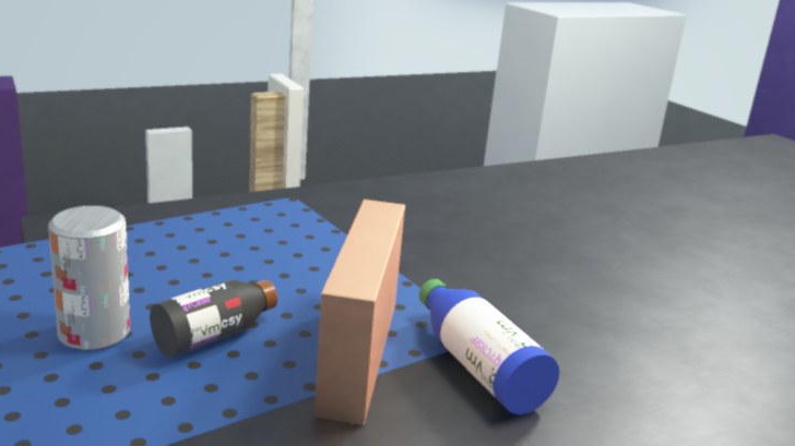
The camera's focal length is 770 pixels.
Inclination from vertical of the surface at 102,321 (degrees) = 0
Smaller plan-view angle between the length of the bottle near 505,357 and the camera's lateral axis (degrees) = 62
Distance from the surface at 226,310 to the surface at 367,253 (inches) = 6.0
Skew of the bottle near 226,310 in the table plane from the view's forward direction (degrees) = 43
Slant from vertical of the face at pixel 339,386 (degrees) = 0
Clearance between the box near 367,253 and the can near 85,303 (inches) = 7.8
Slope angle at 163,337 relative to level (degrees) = 90
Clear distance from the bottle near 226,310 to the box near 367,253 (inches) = 2.7
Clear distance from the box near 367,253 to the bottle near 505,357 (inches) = 1.0
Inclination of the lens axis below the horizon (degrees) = 24
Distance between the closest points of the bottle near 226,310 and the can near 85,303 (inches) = 0.9
